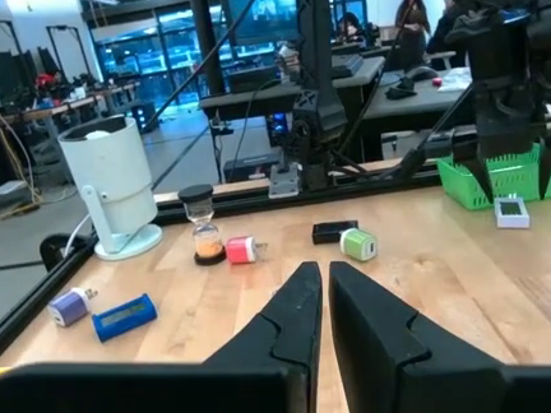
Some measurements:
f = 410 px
Operator: Depth of the point at (399, 106) from the viewer (meters)?
Robot: 0.972 metres
Operator: Depth of the point at (79, 93) from the viewer (meters)?
Robot: 4.255 metres
Operator: Depth of the point at (142, 108) from the viewer (meters)?
Robot: 4.544 metres
Operator: Depth of the point at (220, 258) from the viewer (meters)?
Robot: 0.550 metres
